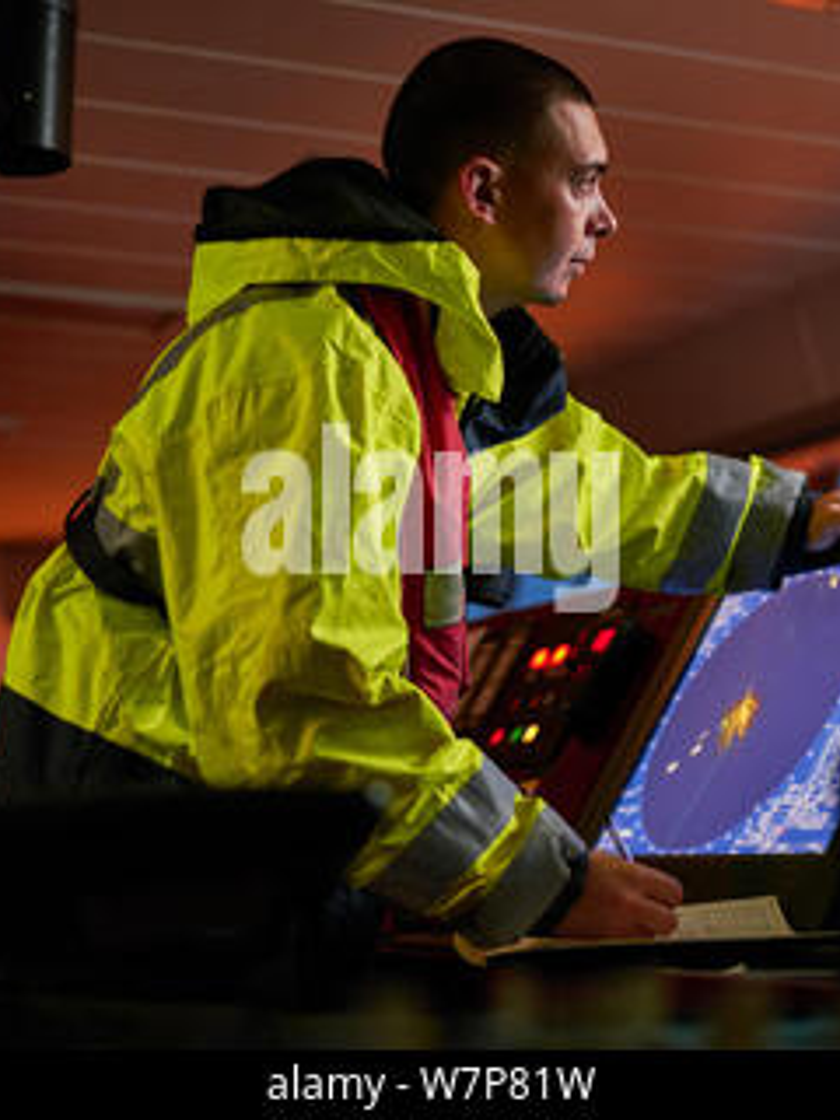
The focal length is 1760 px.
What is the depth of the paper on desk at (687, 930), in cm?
150.5
